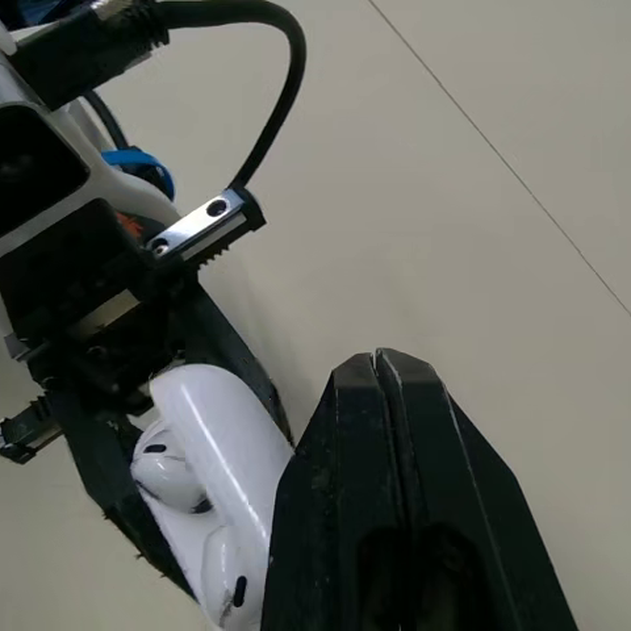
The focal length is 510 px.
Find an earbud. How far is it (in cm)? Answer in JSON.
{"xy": [162, 472], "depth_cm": 8.8}
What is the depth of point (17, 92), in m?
0.100
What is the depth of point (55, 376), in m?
0.140
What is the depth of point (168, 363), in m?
0.152
